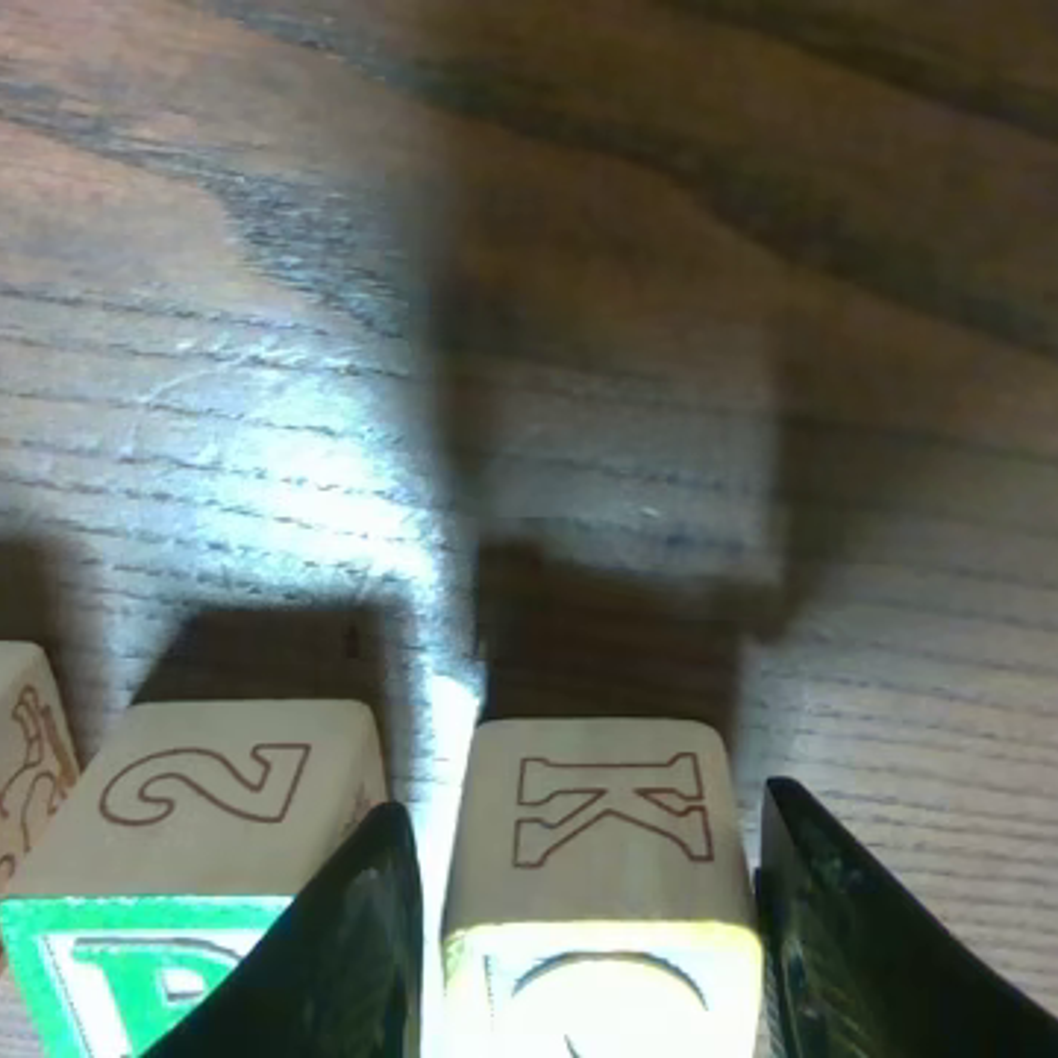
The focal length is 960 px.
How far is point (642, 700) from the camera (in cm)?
11.2
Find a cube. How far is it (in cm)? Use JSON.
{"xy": [230, 789], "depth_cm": 9.9}
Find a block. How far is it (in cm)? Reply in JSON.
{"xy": [603, 950], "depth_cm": 8.7}
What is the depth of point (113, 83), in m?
0.085
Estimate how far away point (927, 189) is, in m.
0.088
